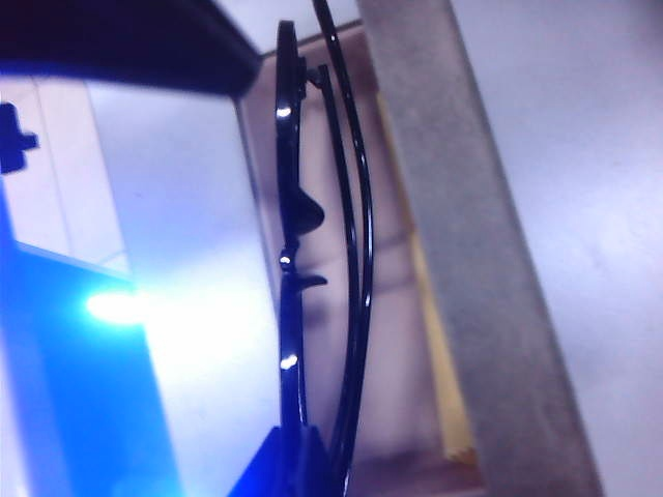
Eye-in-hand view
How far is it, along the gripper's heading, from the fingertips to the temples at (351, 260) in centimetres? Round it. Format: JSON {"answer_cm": 7}
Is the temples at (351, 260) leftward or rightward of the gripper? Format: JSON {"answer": "right"}
